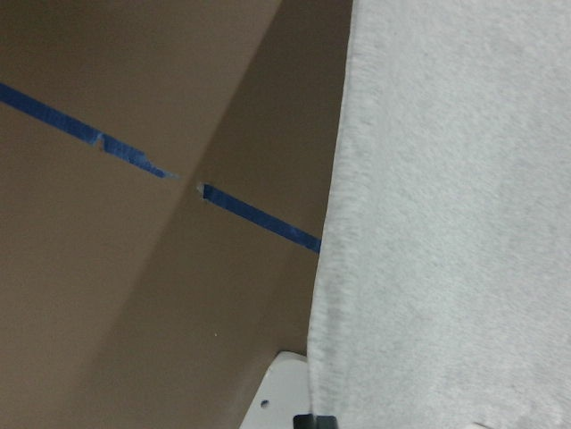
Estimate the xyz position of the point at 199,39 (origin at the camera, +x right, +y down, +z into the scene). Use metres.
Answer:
(-0.056, -0.114, 0.268)

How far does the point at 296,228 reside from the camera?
303 millimetres

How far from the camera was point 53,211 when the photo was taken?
0.854ft

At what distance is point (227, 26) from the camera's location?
0.271 m

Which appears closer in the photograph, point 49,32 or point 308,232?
point 49,32

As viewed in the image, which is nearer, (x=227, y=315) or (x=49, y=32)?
(x=49, y=32)

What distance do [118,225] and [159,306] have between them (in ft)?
0.203

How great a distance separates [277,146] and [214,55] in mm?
72

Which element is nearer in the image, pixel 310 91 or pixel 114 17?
pixel 114 17

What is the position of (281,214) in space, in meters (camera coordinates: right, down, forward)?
(-0.003, -0.002, 0.299)

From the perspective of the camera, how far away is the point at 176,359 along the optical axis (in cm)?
29.5

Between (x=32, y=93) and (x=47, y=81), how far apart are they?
1.1 cm

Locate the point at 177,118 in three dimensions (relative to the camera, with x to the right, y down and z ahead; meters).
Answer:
(-0.071, -0.065, 0.272)

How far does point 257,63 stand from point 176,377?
0.226 metres

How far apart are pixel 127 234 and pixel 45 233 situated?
0.159 ft

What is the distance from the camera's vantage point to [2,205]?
0.253 meters

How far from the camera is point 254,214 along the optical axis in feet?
0.962

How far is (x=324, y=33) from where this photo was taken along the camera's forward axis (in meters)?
0.287

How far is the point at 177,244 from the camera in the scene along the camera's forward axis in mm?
283

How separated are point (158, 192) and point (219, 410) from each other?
16.7 centimetres

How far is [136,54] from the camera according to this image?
10.25 inches
